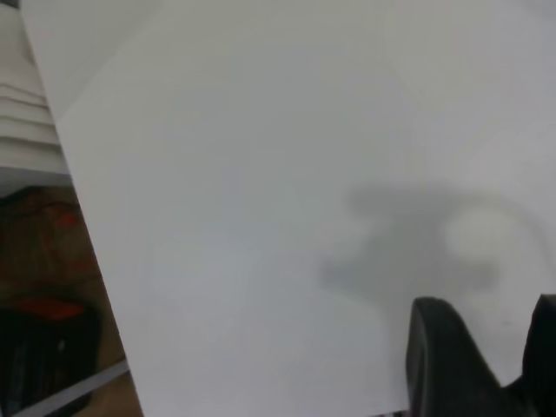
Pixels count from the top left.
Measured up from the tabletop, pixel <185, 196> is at 0 in.
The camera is 22 in above the tabletop.
